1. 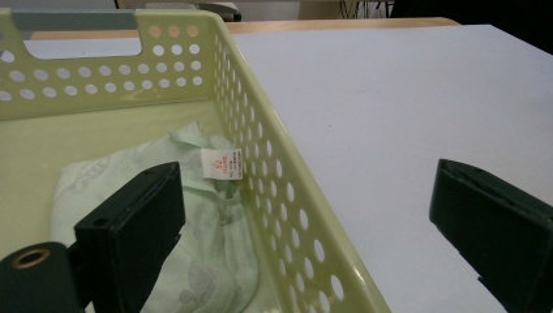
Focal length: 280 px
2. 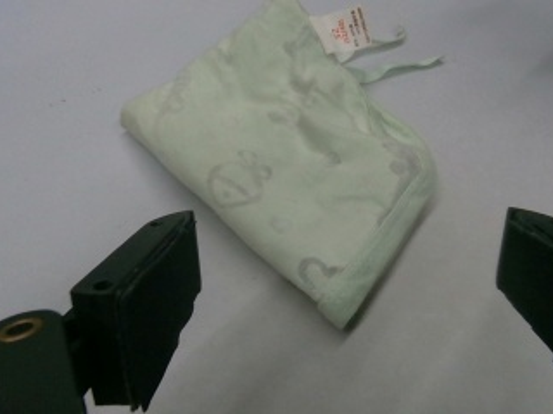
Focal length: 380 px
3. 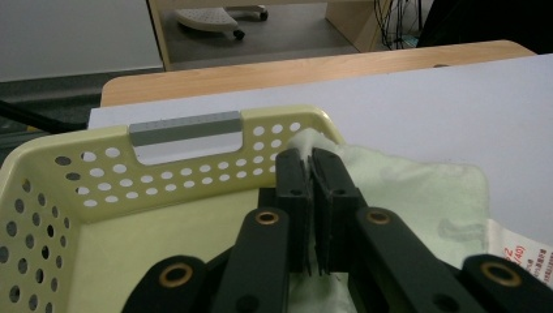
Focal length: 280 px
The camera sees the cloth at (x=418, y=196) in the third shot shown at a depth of 0.096 metres.
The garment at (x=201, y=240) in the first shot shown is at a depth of 0.160 metres.
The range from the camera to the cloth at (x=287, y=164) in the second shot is 0.154 metres.
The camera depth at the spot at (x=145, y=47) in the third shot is 1.232 metres.
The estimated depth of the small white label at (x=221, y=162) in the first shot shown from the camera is 0.187 metres.
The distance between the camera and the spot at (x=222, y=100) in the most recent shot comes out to 0.352 metres.
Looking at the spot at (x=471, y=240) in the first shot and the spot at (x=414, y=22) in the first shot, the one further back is the spot at (x=414, y=22) in the first shot.
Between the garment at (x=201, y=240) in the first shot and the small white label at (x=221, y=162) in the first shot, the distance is 0.052 metres.
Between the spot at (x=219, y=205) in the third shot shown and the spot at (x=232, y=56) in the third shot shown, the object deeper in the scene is the spot at (x=232, y=56) in the third shot shown.
